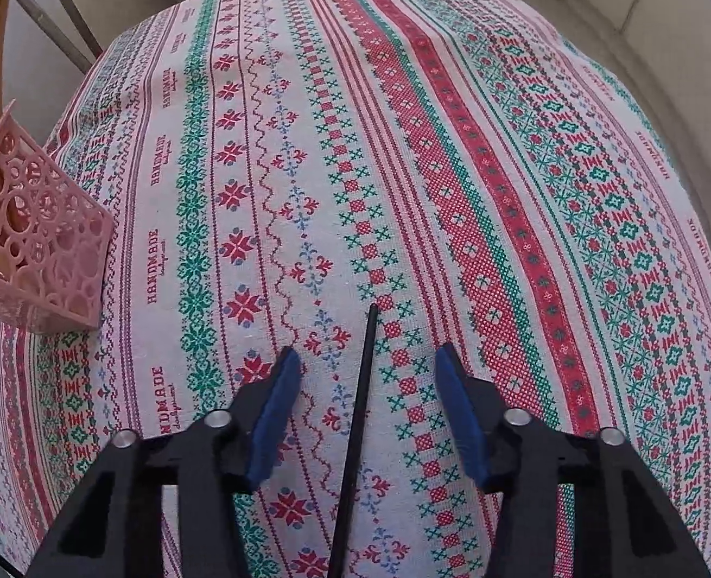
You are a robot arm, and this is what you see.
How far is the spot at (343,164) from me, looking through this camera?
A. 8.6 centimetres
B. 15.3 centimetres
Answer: B.
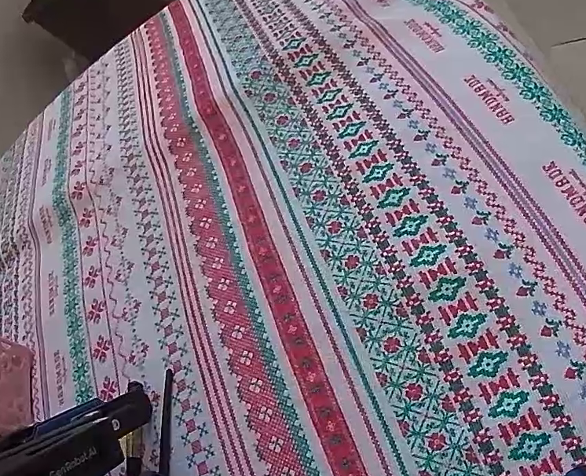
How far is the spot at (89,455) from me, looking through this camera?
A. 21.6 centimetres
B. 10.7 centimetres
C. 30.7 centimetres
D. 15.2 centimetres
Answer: D.
